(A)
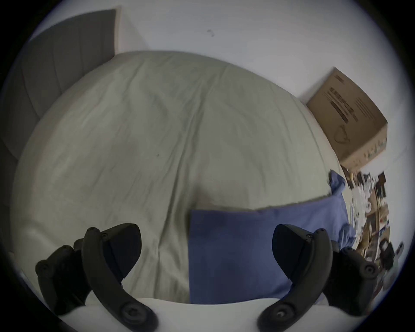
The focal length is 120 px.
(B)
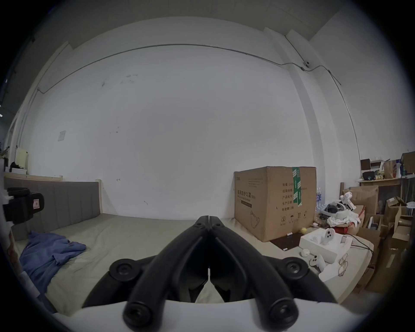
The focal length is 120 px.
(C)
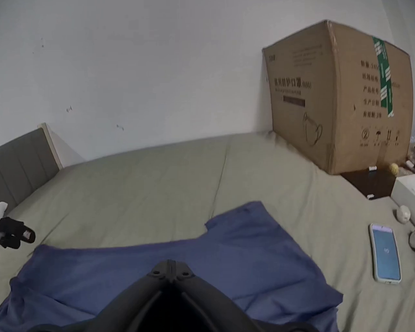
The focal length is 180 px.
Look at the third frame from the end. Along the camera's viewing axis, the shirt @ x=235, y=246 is 138 mm out.
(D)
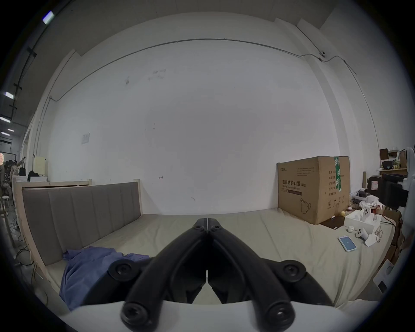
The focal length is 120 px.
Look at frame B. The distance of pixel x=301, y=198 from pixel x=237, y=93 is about 1427 mm.
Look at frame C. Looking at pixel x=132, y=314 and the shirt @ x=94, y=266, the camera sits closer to pixel x=132, y=314.
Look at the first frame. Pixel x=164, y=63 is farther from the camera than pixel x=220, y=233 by 217 mm.
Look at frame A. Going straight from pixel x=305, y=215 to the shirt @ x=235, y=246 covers 179 mm.
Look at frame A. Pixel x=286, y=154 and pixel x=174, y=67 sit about 477 mm from each other.
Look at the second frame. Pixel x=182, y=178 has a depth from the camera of 1219 mm.
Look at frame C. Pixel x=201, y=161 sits 759 mm from the camera.
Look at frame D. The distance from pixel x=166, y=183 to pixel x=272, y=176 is 1143 mm.
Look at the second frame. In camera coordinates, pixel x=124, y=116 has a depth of 1186 mm.
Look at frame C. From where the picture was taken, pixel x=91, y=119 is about 1009 mm away.
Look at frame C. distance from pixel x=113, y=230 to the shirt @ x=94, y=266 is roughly 125 mm
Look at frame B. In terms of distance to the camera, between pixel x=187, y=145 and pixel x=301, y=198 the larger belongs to pixel x=187, y=145.
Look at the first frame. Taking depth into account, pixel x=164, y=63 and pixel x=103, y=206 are 533 mm apart.
